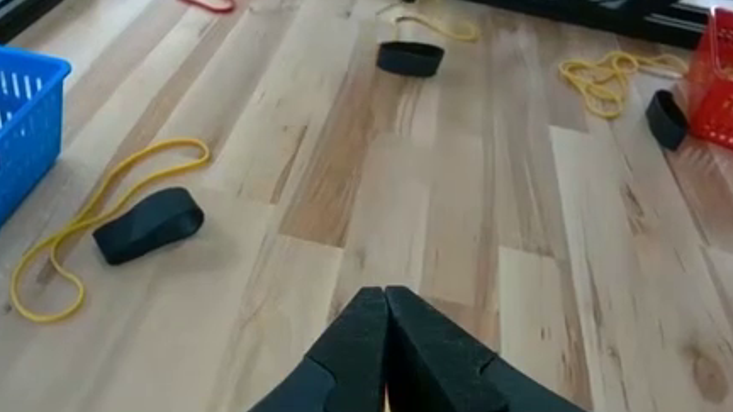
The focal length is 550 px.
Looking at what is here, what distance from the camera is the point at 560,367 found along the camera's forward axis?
0.275 metres

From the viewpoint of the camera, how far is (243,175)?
332mm

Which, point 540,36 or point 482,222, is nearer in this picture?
point 482,222

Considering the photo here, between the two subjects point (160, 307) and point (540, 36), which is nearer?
point (160, 307)

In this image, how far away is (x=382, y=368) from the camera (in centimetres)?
7.1

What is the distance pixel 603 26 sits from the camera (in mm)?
578

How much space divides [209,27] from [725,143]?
425mm

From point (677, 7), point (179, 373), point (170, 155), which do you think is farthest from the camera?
point (677, 7)

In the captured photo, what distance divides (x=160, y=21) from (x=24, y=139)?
8.59 inches

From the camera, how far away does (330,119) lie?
1.274 ft

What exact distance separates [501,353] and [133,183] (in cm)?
22.2

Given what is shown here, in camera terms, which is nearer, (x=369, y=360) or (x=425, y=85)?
(x=369, y=360)

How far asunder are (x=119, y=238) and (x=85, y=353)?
58 mm

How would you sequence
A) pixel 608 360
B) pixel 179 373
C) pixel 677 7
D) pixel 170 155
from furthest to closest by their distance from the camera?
pixel 677 7 > pixel 170 155 > pixel 608 360 > pixel 179 373

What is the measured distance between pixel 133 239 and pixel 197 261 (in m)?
0.034

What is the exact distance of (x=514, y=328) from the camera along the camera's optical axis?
0.287m

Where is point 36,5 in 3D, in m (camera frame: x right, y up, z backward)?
(-0.257, 0.156, -0.414)

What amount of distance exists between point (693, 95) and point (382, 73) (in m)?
0.258

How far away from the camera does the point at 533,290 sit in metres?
0.308

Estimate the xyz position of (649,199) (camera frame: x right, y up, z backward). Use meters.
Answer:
(0.193, 0.004, -0.386)

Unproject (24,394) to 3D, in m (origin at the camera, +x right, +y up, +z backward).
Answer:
(-0.141, -0.078, -0.216)

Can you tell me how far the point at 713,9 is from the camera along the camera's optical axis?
51.7 cm

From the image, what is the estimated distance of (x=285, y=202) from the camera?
0.322 meters
